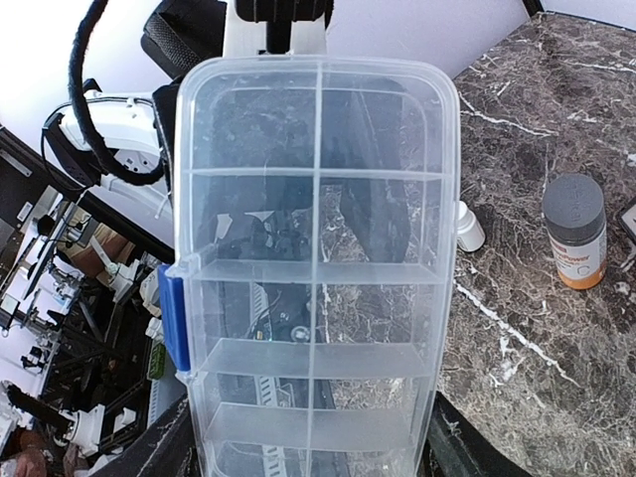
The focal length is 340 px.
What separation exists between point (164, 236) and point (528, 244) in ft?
2.346

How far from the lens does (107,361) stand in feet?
9.100

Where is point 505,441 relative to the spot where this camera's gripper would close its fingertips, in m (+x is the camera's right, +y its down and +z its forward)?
(0.171, 0.124, 0.133)

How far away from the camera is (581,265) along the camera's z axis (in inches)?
8.60

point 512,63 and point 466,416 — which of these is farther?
point 512,63

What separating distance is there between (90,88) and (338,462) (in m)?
0.448

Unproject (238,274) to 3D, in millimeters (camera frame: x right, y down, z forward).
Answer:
(-15, 8, 73)

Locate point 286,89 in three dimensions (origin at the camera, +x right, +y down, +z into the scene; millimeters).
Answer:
(-5, -30, 65)

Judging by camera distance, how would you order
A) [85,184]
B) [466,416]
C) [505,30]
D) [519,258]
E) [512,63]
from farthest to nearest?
[505,30], [512,63], [85,184], [519,258], [466,416]

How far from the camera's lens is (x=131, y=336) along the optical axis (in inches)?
126.39

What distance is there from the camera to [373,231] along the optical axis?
0.073m

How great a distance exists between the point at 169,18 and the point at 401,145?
18.3 centimetres

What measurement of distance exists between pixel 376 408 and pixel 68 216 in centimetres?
86.4

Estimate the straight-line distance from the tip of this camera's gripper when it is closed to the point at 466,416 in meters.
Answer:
0.253

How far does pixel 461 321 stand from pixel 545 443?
0.156 metres

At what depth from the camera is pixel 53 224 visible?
2.308 feet

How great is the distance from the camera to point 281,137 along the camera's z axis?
0.222 ft

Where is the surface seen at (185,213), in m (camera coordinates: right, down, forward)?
(-0.026, -0.006, 0.069)

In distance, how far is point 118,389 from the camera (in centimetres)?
242.0

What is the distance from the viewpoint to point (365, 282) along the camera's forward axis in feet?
0.242

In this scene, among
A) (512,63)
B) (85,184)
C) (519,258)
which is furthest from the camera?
(512,63)

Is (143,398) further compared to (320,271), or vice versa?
(143,398)

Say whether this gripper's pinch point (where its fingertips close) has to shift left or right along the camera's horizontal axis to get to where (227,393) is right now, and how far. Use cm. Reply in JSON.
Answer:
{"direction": "left", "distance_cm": 2.1}

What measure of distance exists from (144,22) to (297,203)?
0.629 meters

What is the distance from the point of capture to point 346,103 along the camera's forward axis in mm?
66

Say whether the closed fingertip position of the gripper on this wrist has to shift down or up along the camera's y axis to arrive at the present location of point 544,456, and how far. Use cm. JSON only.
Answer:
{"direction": "down", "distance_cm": 12.8}

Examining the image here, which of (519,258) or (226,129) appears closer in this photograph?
(226,129)
